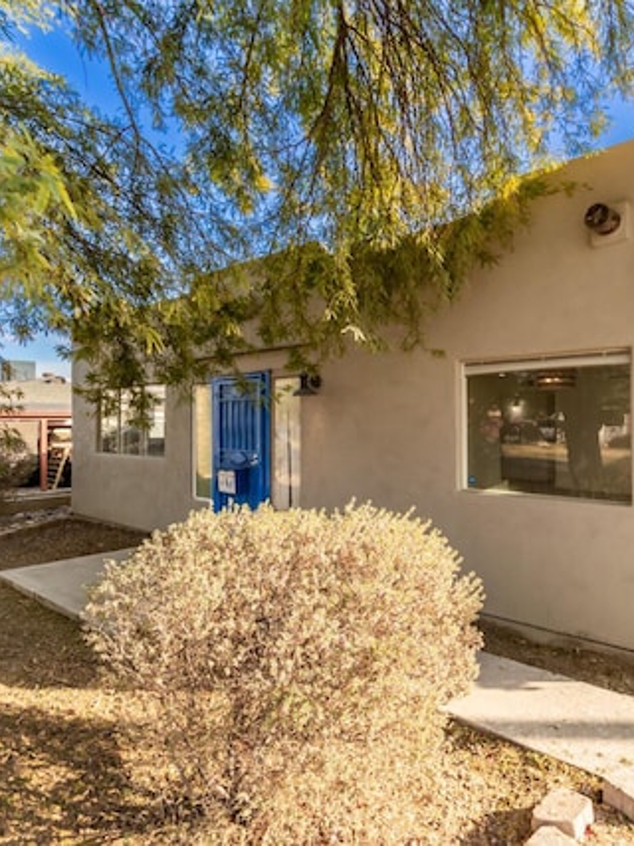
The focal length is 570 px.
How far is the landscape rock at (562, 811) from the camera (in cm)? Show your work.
Edges: (533, 807), (594, 821)
Actual span ≈ 26.9 cm
Span in the image = √((594 − 533)² + (821 − 807)²) = 63 px
Depth = focal length × actual span ÷ span in the image = 570 × 26.9 ÷ 63 = 243.4 cm
